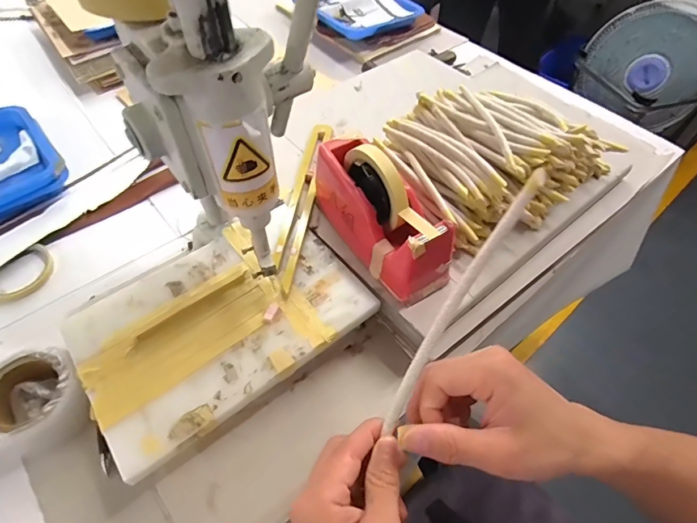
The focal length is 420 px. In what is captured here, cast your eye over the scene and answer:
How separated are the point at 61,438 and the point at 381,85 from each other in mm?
660

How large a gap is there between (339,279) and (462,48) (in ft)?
2.257

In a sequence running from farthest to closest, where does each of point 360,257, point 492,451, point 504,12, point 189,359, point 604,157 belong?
point 504,12
point 604,157
point 360,257
point 189,359
point 492,451

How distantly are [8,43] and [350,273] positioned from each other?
918 mm

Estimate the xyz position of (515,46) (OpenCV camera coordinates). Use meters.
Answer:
(0.654, -0.840, 1.625)

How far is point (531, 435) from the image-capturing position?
0.261 meters

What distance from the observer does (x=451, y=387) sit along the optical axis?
277 mm

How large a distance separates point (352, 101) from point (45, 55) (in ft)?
2.121

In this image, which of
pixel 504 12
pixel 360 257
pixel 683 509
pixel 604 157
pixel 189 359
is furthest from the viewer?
pixel 504 12

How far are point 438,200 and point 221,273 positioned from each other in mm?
272

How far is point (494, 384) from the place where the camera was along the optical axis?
26.8 centimetres

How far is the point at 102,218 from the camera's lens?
61.5 cm

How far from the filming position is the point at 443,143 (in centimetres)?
51.4

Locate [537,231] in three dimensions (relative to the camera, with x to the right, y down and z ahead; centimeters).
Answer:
(24.5, -3.9, 54.0)

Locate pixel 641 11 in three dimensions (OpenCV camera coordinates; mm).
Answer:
(920, -785, 1305)

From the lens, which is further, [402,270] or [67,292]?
[67,292]

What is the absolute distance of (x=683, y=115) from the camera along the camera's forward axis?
4.503 ft

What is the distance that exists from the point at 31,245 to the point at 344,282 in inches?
17.51

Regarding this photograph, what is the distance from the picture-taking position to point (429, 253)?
445mm

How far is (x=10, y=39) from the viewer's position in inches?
34.21

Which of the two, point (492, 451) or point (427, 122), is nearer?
point (492, 451)

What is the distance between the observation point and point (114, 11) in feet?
0.999

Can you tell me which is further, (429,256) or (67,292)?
(67,292)
